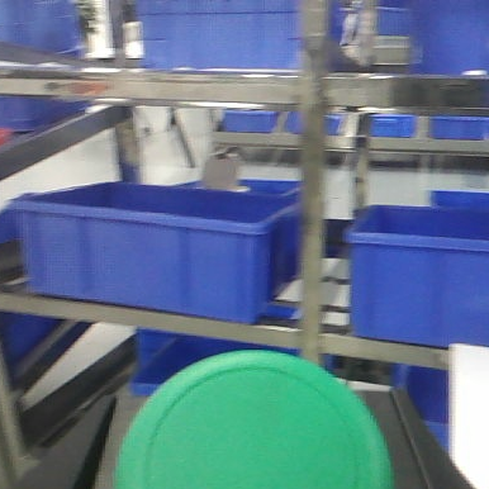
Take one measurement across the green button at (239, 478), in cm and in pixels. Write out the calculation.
Actual size ≈ 3.6 cm
Endpoints: (115, 478), (394, 478)
Size in the image = 394 - 115 = 279 px
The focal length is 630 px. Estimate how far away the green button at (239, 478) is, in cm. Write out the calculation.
Depth = focal length × actual size / size in the image = 630 × 3.6 / 279 = 8.1 cm
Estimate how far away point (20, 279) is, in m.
1.21
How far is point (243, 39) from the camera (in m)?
1.27
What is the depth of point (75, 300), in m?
1.17
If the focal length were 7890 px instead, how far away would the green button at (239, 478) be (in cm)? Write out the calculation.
Depth = focal length × actual size / size in the image = 7890 × 3.6 / 279 = 101.8 cm
